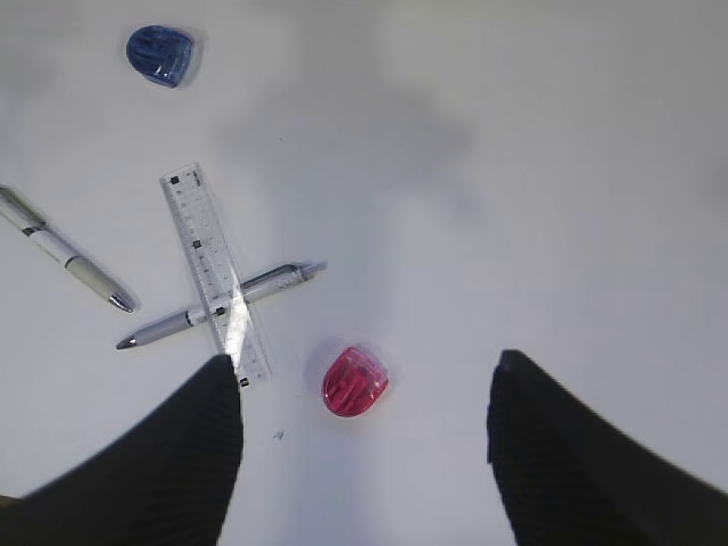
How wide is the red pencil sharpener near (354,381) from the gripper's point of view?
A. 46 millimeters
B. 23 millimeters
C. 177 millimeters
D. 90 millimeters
A.
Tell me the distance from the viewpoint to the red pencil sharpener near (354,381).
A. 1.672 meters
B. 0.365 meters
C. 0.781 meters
B.
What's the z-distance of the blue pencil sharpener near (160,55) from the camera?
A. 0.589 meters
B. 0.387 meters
B.
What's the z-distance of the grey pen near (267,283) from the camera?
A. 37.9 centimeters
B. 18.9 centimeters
A.
